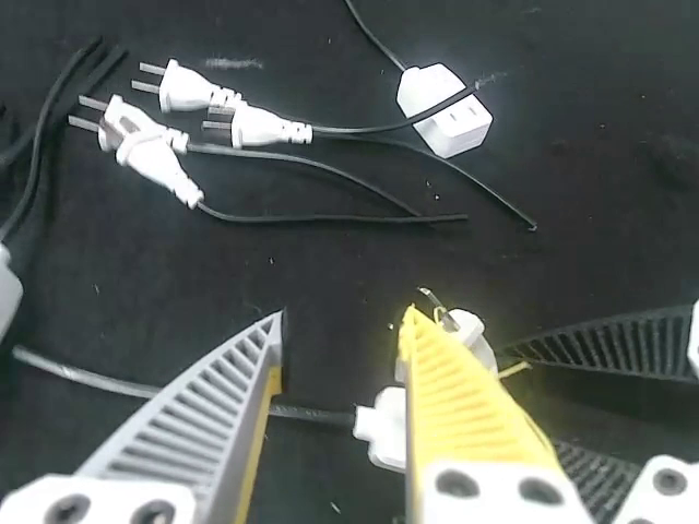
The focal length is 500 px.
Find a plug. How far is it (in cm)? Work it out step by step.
Pixel: (256, 126)
Opposite edges: (255, 107), (258, 146)
Size in the image = √((258 − 255)² + (146 − 107)²) = 39 px
True size ≈ 2.0 cm
Depth = focal length × true size / size in the image = 500 × 2.0 / 39 = 25.6 cm
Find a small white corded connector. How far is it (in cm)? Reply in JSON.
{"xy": [146, 144], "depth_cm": 23.0}
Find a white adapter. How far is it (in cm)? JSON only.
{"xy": [457, 130], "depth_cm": 25.0}
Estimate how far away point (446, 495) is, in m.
0.07
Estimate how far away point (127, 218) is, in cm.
22.7
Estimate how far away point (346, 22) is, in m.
0.31
